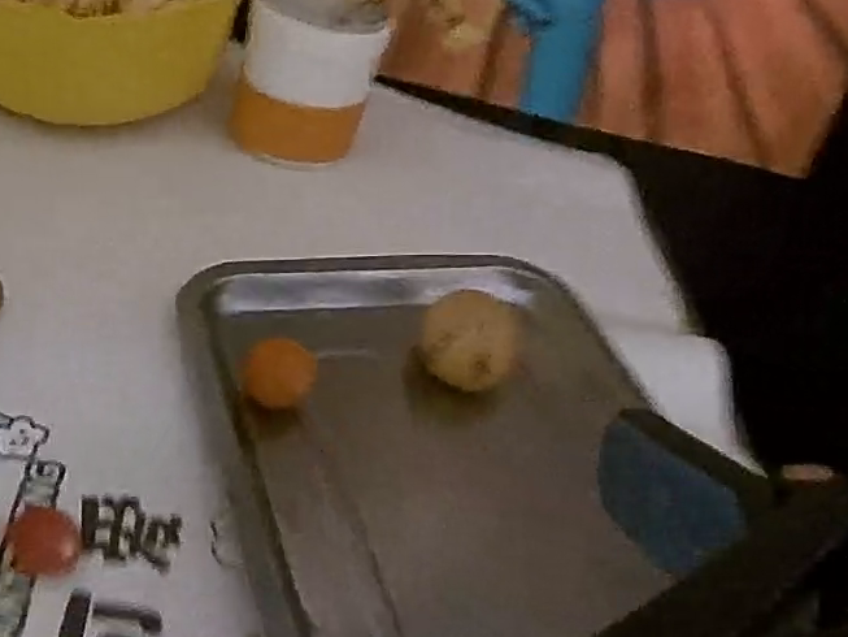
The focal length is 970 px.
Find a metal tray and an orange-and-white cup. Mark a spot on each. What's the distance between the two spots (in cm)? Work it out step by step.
Metal tray: at (585, 386), depth ≈ 43.9 cm
Orange-and-white cup: at (305, 81), depth ≈ 54.8 cm
Difference across the image ≈ 20.3 cm
Depth difference = 54.8 - 43.9 = 10.9 cm
Straight-line distance = √(difference across the image² + depth difference²) = √(20.3² + 10.9²) = 23.0 cm
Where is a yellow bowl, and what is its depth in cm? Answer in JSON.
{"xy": [91, 48], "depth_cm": 49.4}
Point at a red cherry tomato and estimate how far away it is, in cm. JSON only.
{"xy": [42, 542], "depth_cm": 29.6}
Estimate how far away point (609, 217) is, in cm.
61.3
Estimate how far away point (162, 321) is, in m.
0.43
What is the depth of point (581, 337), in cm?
45.8
